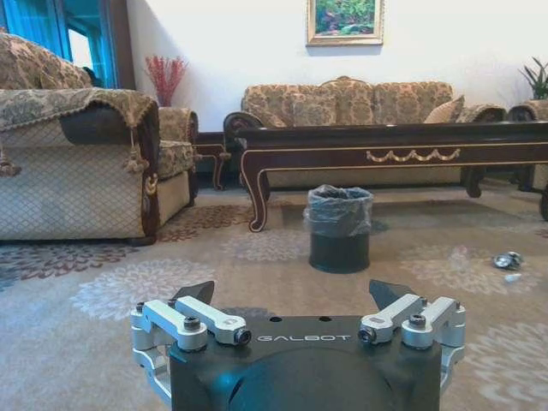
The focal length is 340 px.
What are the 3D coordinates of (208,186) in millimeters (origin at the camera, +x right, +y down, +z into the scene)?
(-634, -227, 3191)

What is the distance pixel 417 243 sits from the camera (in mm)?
1465

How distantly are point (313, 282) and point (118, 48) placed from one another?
10.306 feet

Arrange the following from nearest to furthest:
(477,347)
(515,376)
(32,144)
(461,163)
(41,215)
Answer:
(515,376) < (477,347) < (32,144) < (41,215) < (461,163)

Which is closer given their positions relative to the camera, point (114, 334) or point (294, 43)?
point (114, 334)

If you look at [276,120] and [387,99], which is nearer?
[276,120]

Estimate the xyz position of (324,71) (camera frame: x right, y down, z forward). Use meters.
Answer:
(0.504, -1.447, 3.507)

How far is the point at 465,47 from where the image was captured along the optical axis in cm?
346.6

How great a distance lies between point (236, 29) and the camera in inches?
134.11

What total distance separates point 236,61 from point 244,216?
83.87 inches

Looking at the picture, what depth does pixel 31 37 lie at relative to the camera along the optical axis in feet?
10.009

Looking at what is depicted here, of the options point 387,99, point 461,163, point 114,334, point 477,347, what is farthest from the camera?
point 387,99

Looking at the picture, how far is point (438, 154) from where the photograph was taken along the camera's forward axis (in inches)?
64.32

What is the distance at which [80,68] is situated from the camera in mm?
2075

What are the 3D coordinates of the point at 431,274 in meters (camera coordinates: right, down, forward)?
(0.531, 0.219, 1.150)

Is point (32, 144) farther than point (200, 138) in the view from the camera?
No

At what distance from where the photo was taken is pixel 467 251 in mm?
1339

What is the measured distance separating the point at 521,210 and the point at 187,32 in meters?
3.297

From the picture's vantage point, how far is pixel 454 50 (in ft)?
11.390

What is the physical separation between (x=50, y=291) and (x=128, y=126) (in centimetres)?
63.5

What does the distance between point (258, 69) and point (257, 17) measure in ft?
1.639

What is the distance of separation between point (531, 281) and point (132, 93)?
1558mm

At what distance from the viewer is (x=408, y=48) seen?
346.4cm
